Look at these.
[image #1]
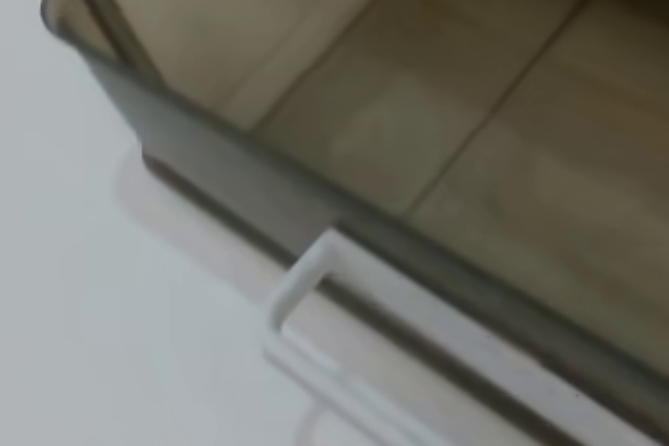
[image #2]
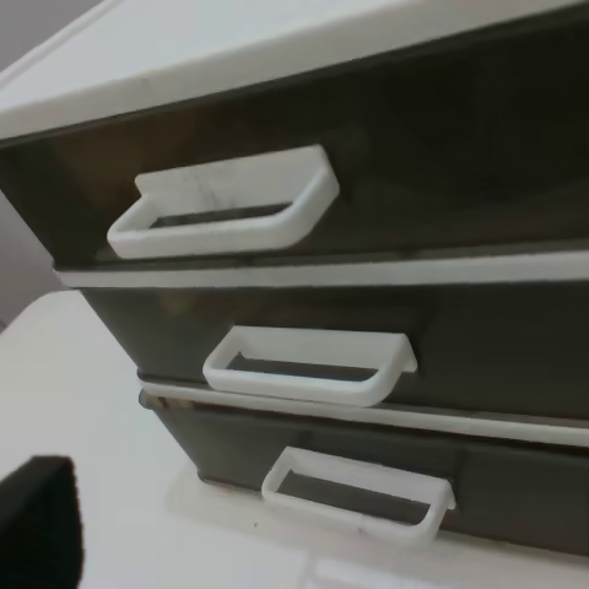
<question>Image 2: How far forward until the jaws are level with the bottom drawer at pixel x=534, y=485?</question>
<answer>179 mm.</answer>
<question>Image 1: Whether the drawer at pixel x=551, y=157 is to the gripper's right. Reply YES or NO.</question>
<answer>YES.</answer>
